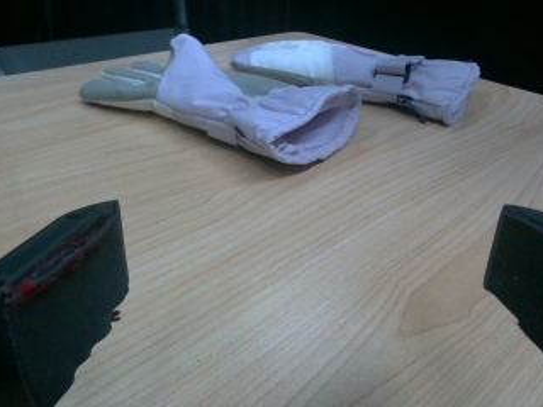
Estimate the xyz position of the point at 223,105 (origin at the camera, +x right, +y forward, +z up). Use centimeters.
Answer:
(-3.4, 26.0, 6.9)

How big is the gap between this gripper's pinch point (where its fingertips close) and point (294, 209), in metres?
0.10

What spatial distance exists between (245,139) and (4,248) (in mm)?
148

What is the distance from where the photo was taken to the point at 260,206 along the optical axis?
221mm

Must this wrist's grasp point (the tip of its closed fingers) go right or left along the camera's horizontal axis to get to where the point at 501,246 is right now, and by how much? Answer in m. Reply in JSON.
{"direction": "right", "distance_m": 0.043}

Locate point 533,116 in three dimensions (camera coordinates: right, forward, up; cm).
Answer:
(24.7, 34.4, 8.2)

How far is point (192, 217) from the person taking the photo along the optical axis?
0.21 meters

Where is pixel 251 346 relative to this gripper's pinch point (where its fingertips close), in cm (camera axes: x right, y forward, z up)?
(-1.7, 3.1, -4.9)

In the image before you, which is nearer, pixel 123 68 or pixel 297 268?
pixel 297 268

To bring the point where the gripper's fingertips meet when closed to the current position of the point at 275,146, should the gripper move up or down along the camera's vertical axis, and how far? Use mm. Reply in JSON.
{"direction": "up", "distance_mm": 44}

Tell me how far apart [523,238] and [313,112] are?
0.18 metres

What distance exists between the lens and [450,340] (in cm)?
14.8

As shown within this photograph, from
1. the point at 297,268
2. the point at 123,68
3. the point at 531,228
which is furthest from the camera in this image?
the point at 123,68

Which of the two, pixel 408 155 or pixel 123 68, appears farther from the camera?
pixel 123 68

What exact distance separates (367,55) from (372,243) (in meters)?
0.23

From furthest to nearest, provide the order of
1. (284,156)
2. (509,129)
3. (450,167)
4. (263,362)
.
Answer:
(509,129) → (450,167) → (284,156) → (263,362)

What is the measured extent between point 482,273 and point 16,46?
1665 mm

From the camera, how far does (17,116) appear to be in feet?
1.05

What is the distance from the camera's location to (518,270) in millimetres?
80

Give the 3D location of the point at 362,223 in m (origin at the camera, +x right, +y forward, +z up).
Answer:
(0.052, 0.210, -0.011)

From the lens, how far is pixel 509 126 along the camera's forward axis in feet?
1.06

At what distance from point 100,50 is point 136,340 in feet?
5.40

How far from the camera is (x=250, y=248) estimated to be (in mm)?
190

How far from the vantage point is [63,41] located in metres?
1.42

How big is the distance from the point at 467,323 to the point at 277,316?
81mm

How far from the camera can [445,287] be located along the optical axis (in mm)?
171
